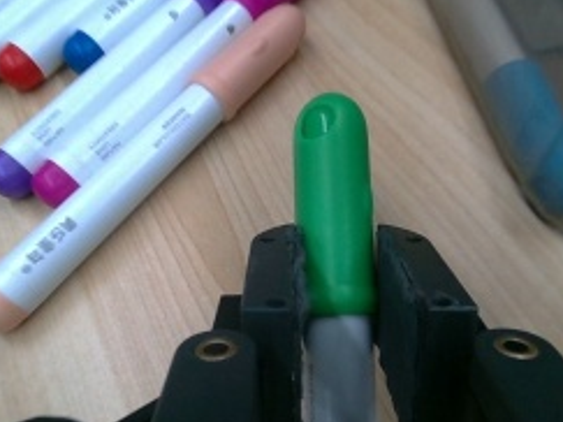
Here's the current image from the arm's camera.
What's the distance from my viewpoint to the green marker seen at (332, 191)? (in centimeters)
about 10.4 cm
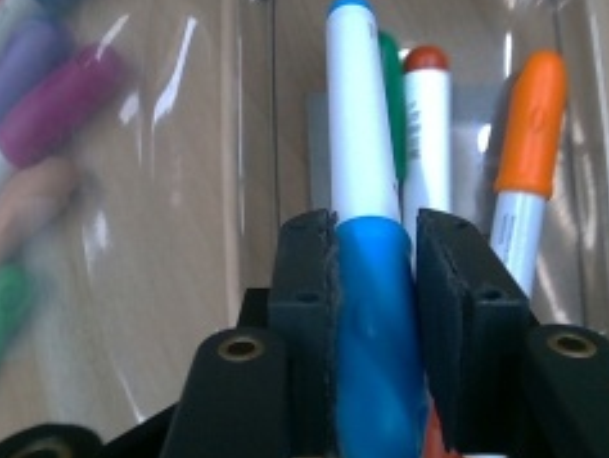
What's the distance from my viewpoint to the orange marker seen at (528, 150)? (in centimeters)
about 16.5 cm
